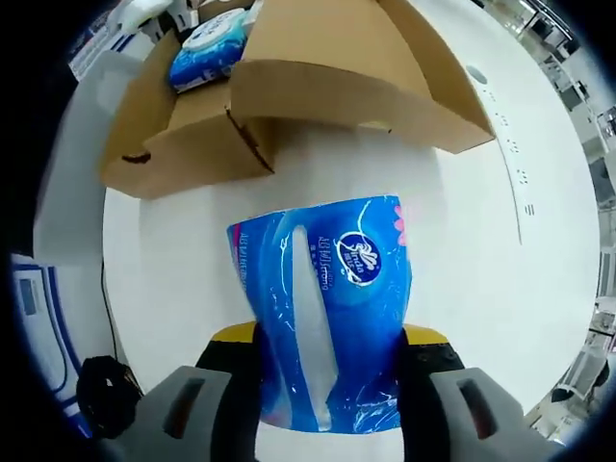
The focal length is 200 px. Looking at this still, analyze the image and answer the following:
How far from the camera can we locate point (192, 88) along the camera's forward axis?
16.0 centimetres

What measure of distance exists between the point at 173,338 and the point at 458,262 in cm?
28.6

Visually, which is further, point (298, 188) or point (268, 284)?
point (298, 188)

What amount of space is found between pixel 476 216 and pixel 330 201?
13.7cm

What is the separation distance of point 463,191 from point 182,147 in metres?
0.22

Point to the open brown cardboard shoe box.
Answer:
[319, 58]

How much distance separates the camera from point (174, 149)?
8.5 cm

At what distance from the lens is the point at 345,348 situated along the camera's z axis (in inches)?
3.07

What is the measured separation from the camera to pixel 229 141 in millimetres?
93

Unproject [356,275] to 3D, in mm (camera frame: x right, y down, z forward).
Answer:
(13, 16, 78)

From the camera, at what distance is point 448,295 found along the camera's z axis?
0.14m

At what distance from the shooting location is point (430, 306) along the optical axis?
0.14 metres

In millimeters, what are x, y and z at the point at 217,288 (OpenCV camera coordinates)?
(-90, 44, 150)

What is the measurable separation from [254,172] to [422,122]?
0.12 m

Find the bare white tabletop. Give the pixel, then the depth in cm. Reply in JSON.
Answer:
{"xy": [183, 269], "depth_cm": 15.2}

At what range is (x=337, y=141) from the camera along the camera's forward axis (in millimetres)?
155

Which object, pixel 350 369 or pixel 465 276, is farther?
pixel 465 276

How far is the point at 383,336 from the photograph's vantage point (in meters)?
0.08

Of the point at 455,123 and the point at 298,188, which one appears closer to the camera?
the point at 455,123
